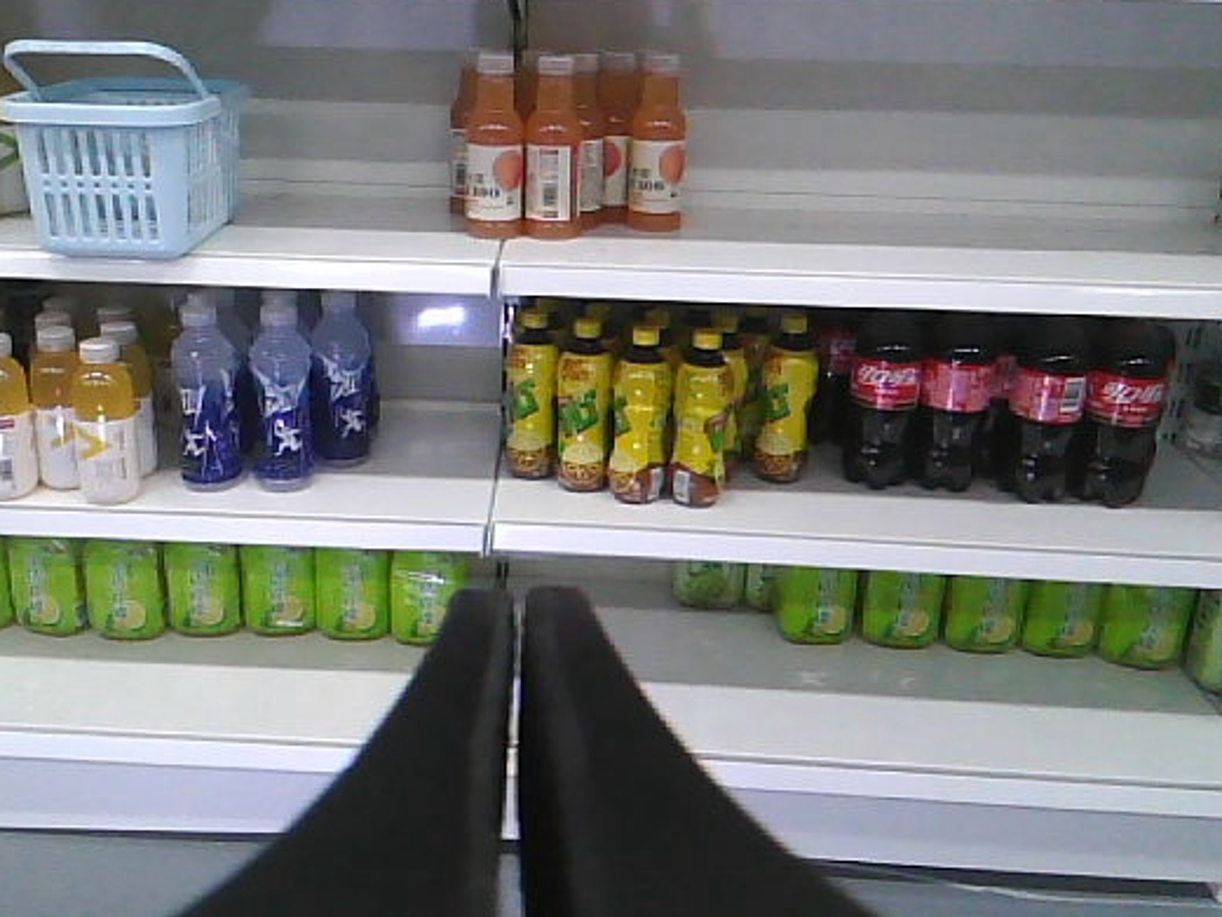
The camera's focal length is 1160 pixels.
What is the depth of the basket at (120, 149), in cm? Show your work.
Actual size ≈ 23.0 cm
Endpoints: (18, 147), (236, 152)
Size in the image = √((236 − 18)² + (152 − 147)²) = 218 px
Distance from the camera = focal length × actual size ÷ size in the image = 1160 × 23.0 ÷ 218 = 122.4 cm
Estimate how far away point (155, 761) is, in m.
1.332
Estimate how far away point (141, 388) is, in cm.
132.0
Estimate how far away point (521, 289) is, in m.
1.179
